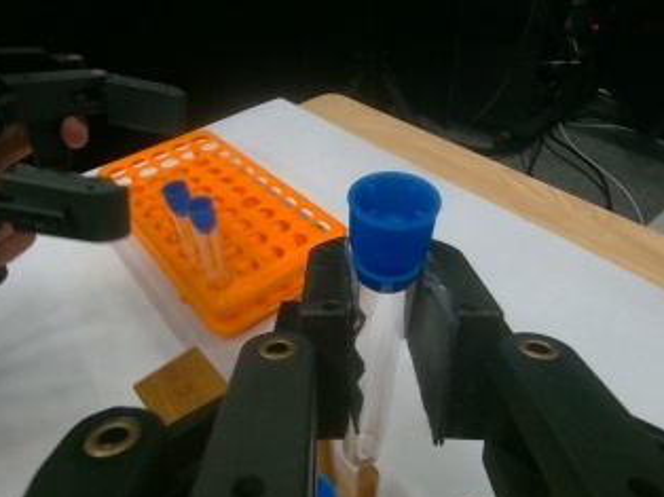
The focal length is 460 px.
How long is the blue cap at pixel column 394, row 197 in reality? Roughly is fine.
Estimated 2 centimeters.

How far apart, point to point, are the blue-capped tube at pixel column 204, row 216 and the orange rack at pixel column 275, row 225? Roughly is fine.
Best guess: 11 centimeters.

Which has more distance from the camera: the orange rack at pixel column 275, row 225 or the blue-capped tube at pixel column 204, row 216?
The more distant is the orange rack.

